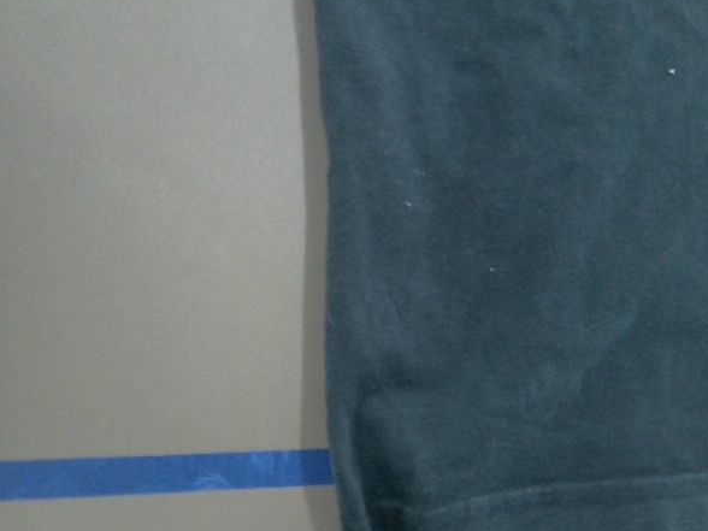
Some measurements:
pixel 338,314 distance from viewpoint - 15.8 centimetres
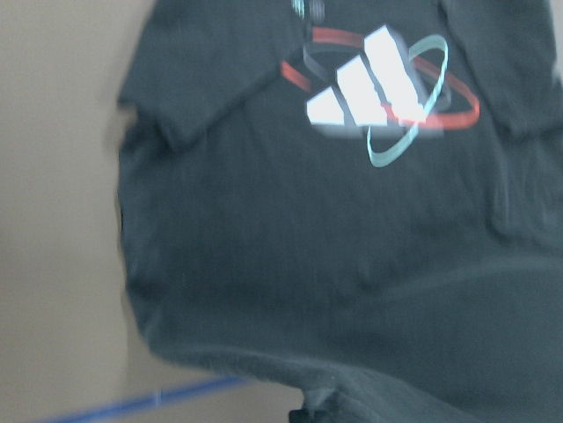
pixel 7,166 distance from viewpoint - 32.6 centimetres
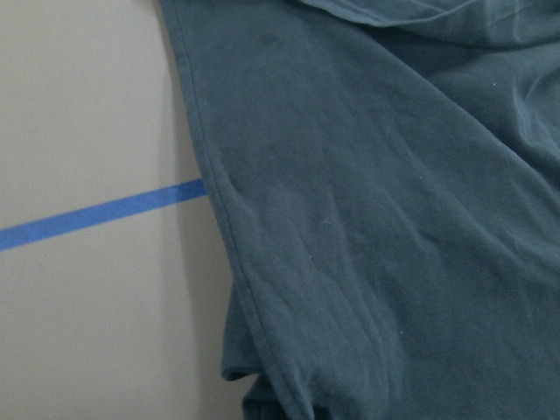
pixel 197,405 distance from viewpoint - 17.6 centimetres
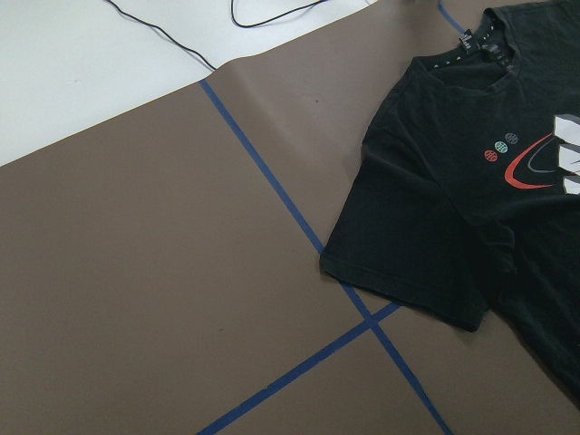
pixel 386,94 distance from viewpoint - 60.1 centimetres
